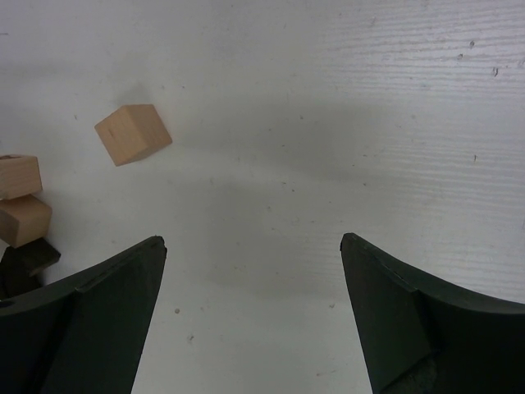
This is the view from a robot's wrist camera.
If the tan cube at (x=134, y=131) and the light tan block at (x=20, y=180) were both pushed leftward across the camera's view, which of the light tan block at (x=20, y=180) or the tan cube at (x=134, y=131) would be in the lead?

the light tan block

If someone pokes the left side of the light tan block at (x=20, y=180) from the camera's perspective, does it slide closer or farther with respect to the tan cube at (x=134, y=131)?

closer

